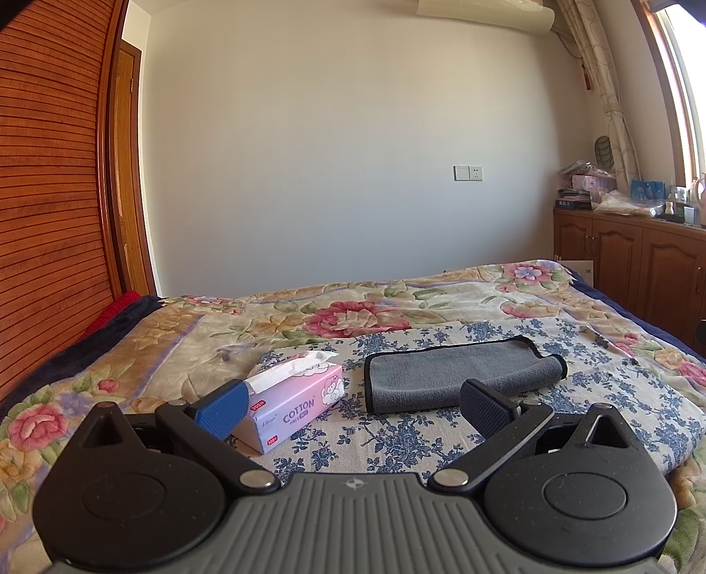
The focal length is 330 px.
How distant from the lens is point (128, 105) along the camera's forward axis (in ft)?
4.409

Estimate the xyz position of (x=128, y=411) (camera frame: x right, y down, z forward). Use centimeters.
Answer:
(-39.9, 18.4, 45.2)

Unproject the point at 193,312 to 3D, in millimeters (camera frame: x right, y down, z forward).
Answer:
(-482, 20, 887)

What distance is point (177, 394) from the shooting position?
1.719 ft

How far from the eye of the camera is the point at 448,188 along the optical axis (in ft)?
5.670

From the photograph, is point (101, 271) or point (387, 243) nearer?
point (101, 271)

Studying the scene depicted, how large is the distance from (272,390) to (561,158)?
2170 mm

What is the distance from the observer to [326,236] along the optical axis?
1.794 meters

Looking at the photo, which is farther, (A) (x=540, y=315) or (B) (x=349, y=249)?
(B) (x=349, y=249)

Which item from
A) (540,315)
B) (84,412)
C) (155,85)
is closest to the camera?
(84,412)

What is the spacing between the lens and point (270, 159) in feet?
5.412

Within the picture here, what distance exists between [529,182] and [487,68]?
2.504ft

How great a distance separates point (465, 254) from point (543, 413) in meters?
1.881

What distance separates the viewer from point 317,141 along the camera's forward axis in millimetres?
1631

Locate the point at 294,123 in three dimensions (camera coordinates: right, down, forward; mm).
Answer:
(-341, -1003, 1594)

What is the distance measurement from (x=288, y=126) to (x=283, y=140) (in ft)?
0.283

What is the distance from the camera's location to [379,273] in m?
1.864

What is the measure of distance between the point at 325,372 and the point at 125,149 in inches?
75.80

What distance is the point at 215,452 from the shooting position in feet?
0.226

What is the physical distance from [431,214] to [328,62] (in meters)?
1.081

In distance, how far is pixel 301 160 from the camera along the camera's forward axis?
5.448 feet

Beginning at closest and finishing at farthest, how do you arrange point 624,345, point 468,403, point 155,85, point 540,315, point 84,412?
point 468,403 < point 84,412 < point 624,345 < point 540,315 < point 155,85

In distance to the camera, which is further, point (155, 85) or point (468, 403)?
point (155, 85)
